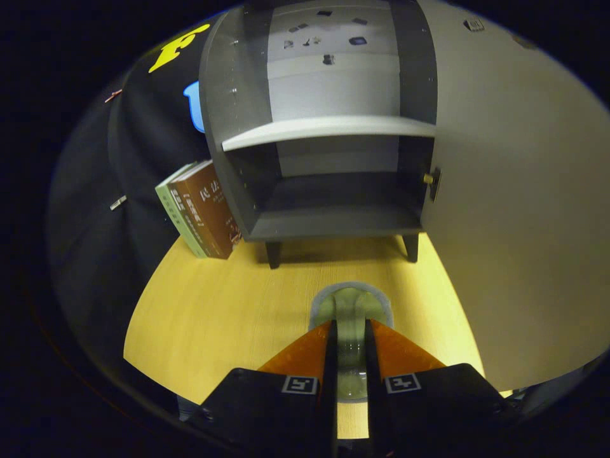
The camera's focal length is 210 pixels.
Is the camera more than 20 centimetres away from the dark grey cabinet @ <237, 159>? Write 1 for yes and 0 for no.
0
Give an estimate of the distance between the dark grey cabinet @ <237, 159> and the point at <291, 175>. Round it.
7 centimetres
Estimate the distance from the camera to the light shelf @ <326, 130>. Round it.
6 centimetres
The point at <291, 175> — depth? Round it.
15 centimetres
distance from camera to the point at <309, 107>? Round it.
12 centimetres
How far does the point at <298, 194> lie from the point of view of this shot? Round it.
12 centimetres
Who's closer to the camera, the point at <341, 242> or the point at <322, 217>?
the point at <322, 217>
